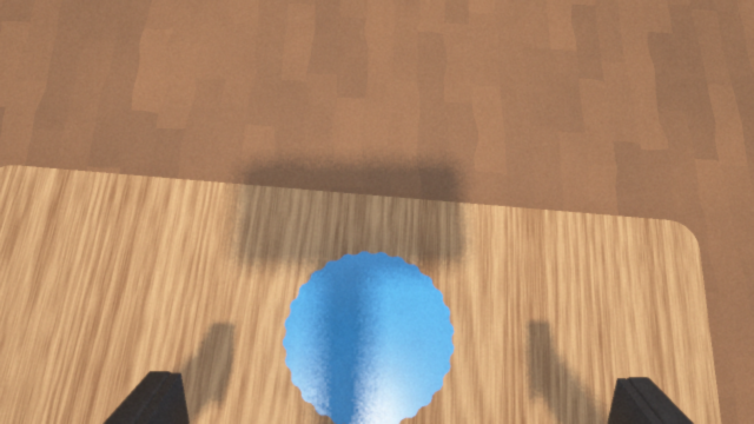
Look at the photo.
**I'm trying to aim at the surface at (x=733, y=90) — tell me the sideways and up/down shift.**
The horizontal and vertical correction to target the surface at (x=733, y=90) is 13.1 cm to the right and 5.9 cm up.

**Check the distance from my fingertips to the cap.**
Distance from the fingertips to the cap: 2.3 cm.

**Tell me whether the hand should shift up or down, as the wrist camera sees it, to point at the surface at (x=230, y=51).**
For the jaws to point directly at the surface at (x=230, y=51), the camera frame direction is up.

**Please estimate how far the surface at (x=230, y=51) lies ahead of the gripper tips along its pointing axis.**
In the gripper's forward direction, the gap from the tips to the surface at (x=230, y=51) measures 9.3 cm.

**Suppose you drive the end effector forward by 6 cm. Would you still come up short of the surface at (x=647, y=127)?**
Yes

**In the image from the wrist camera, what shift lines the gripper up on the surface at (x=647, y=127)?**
The horizontal and vertical correction to target the surface at (x=647, y=127) is 9.4 cm to the right and 4.6 cm up.

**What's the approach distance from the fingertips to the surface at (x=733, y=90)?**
The fingertips would draw even with the surface at (x=733, y=90) after a forward move of 10.0 cm.

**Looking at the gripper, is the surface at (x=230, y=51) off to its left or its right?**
To center on the surface at (x=230, y=51), the arm must translate left.

